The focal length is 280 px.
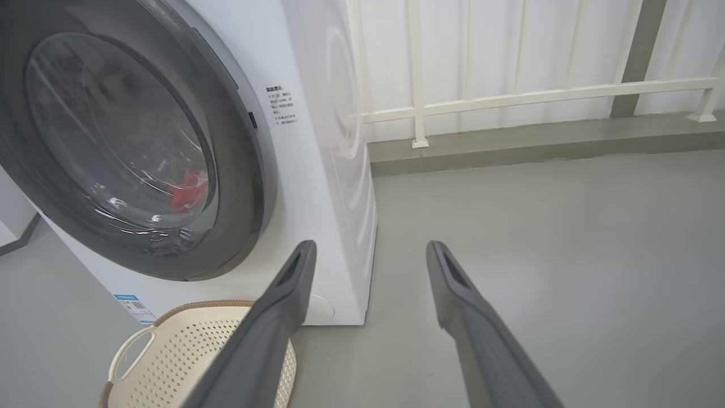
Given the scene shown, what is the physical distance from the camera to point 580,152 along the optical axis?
1.05 meters

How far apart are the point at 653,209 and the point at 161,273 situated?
3.990 ft

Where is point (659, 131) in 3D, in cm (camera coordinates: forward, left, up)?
(99.8, -112.8, 36.8)

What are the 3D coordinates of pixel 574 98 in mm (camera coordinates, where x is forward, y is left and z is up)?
(1090, -857, 525)

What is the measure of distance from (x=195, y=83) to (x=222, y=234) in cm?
21.4

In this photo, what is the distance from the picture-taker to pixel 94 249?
1.596 ft

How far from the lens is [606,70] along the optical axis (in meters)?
1.06

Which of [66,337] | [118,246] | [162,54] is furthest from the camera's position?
[66,337]

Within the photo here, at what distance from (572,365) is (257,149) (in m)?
0.61

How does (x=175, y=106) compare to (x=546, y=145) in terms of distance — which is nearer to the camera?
(x=175, y=106)

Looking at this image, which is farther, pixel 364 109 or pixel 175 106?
pixel 364 109

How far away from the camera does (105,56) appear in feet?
1.04

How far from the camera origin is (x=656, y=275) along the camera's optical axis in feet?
1.90

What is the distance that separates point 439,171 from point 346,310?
81.4 centimetres

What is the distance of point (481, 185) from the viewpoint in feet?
3.37

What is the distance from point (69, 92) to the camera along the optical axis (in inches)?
14.59

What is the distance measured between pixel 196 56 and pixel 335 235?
0.917 feet

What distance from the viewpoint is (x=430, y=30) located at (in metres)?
1.05

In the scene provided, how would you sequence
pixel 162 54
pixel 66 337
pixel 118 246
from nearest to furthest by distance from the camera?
pixel 162 54 < pixel 118 246 < pixel 66 337

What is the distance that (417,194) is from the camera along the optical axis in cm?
104.8

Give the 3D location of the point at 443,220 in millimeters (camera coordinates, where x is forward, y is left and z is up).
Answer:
(887, -260, 24)

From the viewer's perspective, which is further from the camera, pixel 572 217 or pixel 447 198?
pixel 447 198

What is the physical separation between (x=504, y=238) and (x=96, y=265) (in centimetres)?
97.6
